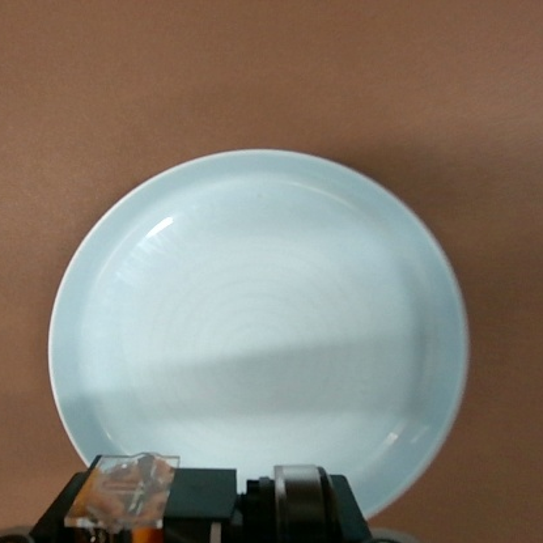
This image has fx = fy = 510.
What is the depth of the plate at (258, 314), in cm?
22.6
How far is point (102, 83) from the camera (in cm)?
21.7
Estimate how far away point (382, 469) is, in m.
0.248
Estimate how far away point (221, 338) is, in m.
0.239
